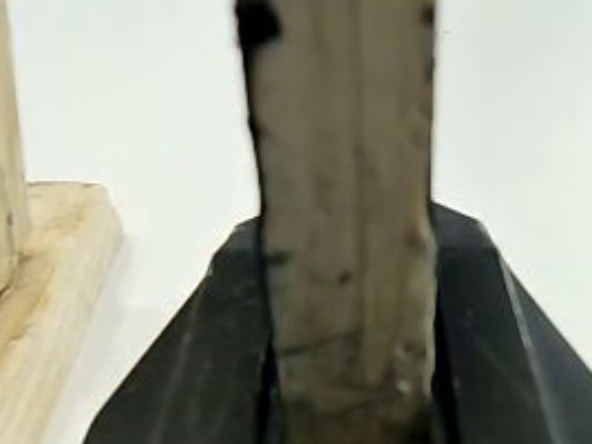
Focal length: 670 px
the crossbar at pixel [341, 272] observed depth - 6 cm
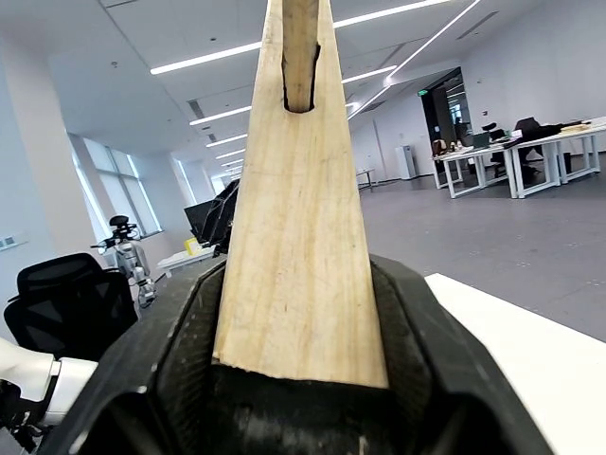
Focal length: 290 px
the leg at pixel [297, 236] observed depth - 8 cm
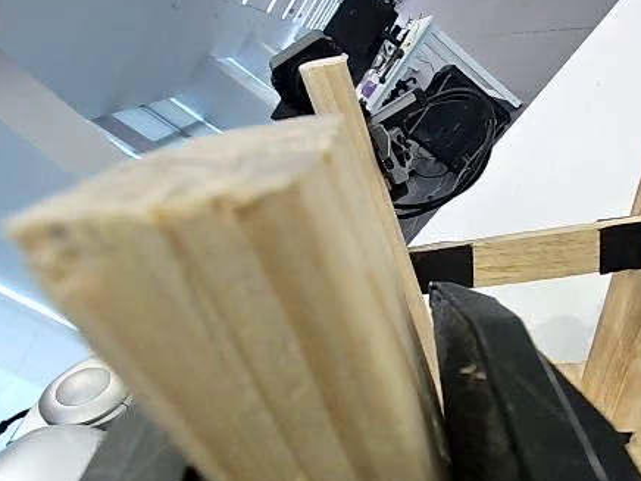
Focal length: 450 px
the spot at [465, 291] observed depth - 8 cm
